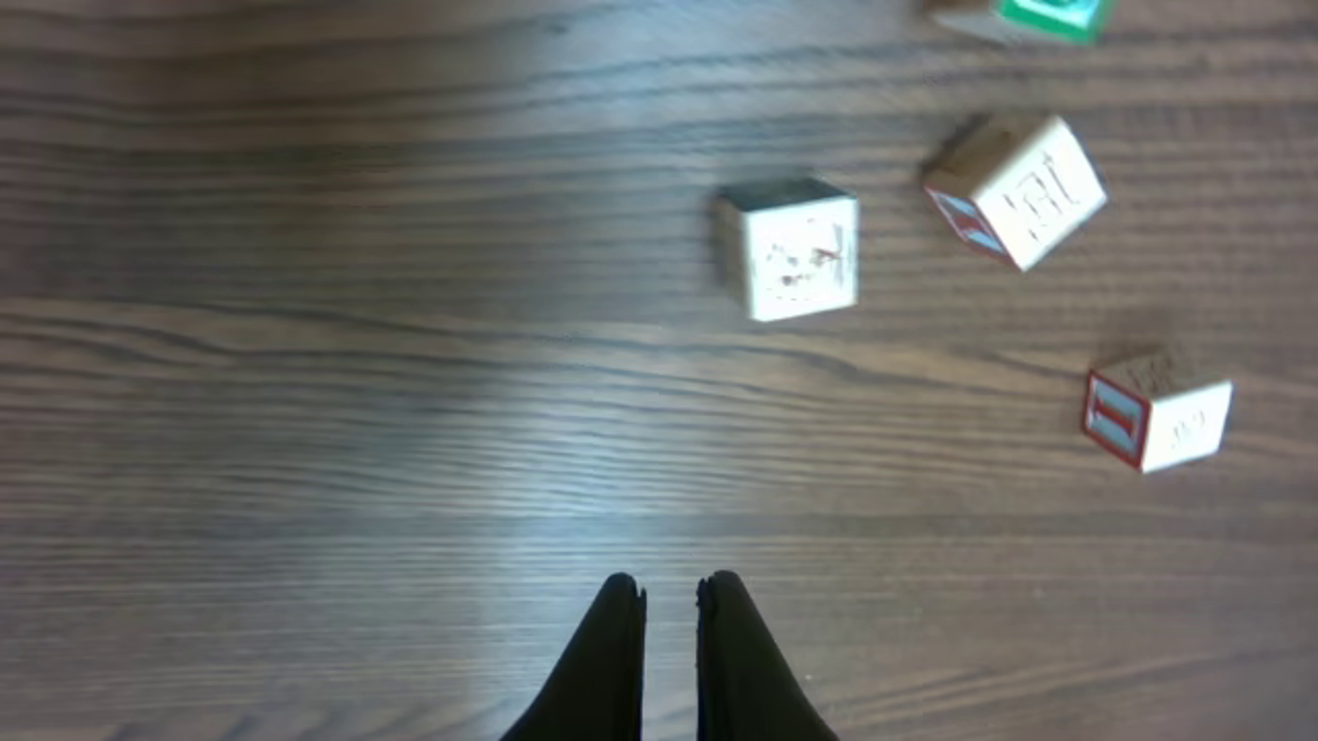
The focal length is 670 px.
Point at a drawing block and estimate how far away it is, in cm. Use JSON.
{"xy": [1014, 186], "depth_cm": 18.0}
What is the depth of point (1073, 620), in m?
0.317
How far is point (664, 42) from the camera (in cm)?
17.7
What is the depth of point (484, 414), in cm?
21.3
